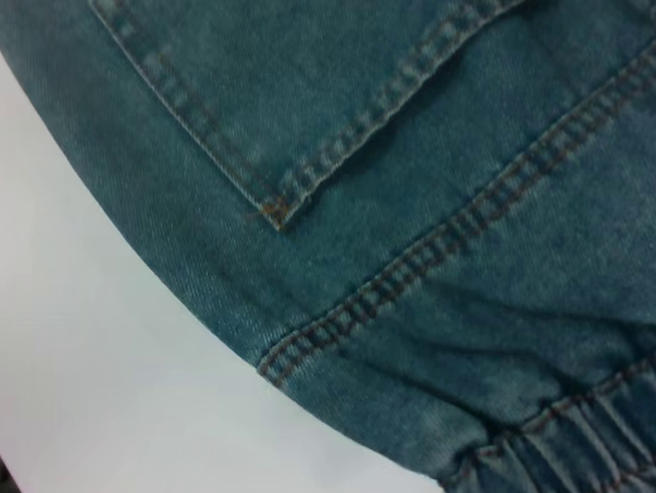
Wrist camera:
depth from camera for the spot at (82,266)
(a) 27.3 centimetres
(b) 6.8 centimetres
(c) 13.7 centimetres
(a) 27.3 centimetres
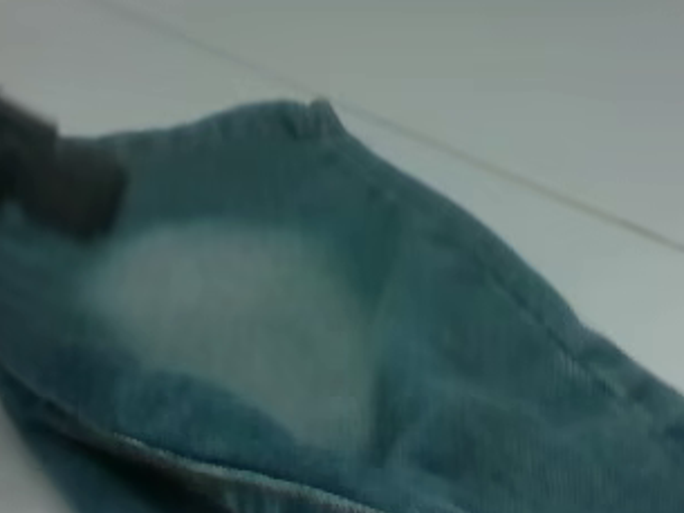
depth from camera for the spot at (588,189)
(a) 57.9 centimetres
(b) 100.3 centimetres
(a) 57.9 centimetres
